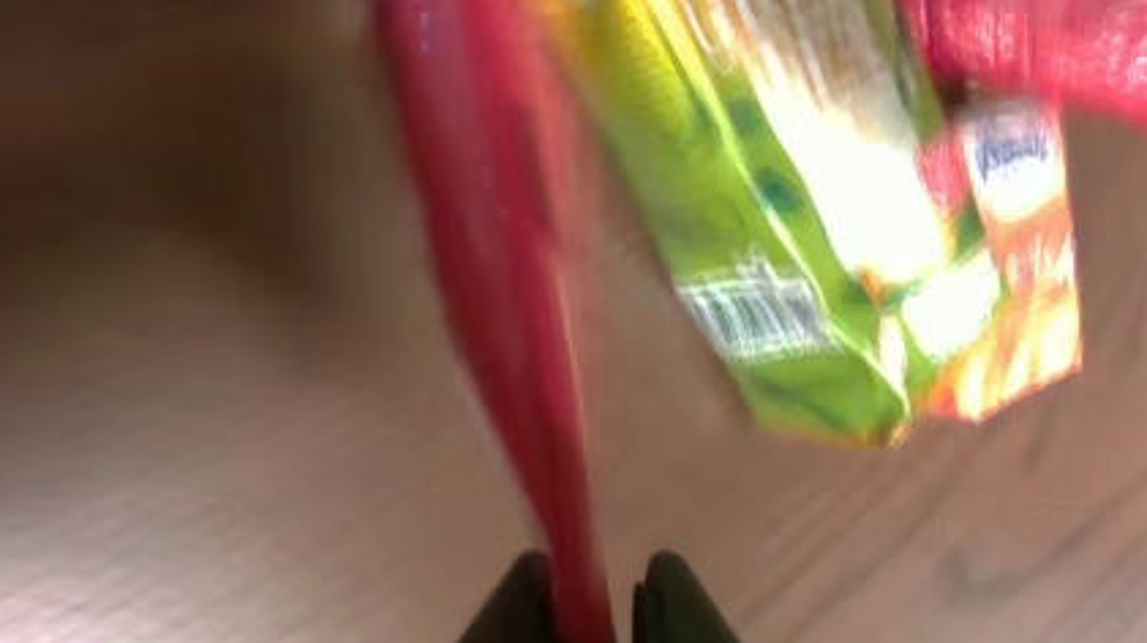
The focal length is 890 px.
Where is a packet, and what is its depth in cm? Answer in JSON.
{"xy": [726, 23], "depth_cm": 15.9}
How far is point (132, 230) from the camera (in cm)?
13.6
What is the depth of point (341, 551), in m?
0.16
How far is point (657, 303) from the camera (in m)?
0.20
